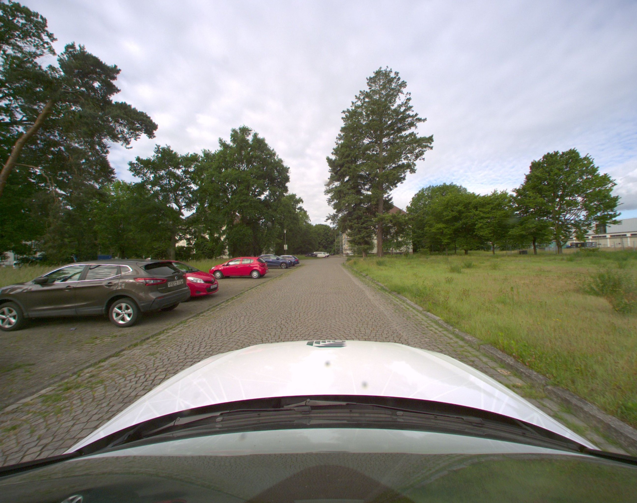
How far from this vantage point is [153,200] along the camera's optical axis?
2946 cm

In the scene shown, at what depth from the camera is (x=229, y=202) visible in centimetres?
4993

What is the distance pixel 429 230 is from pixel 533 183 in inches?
661

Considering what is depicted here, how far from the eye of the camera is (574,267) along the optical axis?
14318mm

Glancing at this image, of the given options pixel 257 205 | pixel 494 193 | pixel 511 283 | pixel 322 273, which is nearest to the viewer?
pixel 511 283

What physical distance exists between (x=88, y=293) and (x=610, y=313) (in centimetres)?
1175

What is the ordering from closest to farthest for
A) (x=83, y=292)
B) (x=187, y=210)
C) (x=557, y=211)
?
(x=83, y=292), (x=557, y=211), (x=187, y=210)

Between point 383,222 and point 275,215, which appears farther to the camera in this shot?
point 275,215

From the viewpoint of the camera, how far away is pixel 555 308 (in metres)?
5.81

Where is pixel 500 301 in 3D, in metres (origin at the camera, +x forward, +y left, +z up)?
(6.37, -4.75, -1.37)

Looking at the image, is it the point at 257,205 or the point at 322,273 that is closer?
the point at 322,273

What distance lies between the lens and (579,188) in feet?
85.7

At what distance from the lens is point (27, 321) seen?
18.7ft

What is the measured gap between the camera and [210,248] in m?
60.7

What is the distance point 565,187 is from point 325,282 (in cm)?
2816

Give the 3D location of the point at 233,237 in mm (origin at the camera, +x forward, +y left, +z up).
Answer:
(42893, 16164, 2240)

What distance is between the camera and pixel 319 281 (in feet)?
42.1

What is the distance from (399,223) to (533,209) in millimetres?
16022

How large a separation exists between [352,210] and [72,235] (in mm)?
30884

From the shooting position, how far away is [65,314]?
5659 mm

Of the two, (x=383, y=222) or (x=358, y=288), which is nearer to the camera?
(x=358, y=288)

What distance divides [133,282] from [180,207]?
35172 millimetres

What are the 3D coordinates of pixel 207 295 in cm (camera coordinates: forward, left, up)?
(876, 423, -166)
